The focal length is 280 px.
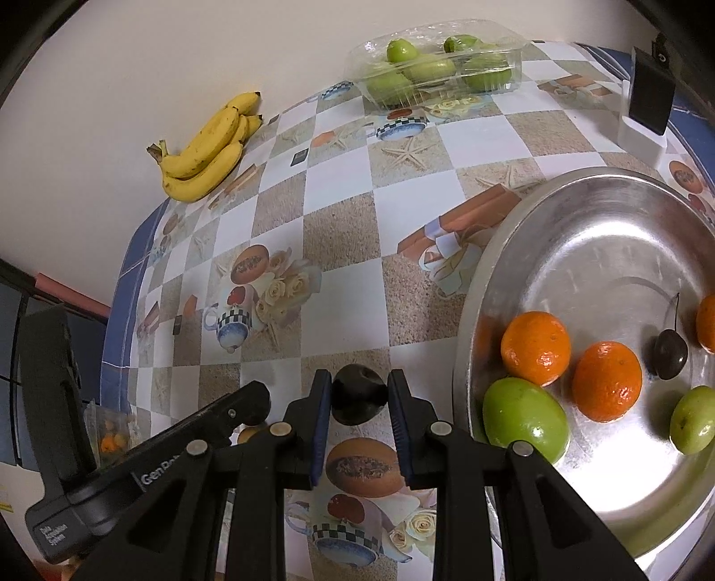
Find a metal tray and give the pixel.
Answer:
[594, 250]

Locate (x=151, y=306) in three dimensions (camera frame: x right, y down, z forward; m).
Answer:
(-0.318, -0.002, 0.340)

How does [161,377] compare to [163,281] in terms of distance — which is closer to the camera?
[161,377]

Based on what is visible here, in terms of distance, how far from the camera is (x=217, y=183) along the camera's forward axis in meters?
0.34

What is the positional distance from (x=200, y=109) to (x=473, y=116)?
1.366 ft

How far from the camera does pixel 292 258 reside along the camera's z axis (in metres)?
0.22

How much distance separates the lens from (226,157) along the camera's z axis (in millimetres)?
320

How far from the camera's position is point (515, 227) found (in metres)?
0.12

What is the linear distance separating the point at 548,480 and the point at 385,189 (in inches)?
8.15

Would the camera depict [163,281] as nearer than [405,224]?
No

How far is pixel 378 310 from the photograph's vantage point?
0.576 feet

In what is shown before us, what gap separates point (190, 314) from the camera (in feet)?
0.90

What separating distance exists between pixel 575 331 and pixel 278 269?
0.23 m

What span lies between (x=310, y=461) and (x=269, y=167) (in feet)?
1.05

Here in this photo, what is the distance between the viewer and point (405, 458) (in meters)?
0.07

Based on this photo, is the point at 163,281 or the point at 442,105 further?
the point at 163,281

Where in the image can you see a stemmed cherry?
[669,352]

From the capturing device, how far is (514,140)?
16.3 cm

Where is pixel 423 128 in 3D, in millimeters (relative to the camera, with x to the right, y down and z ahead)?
(61, -163, 204)
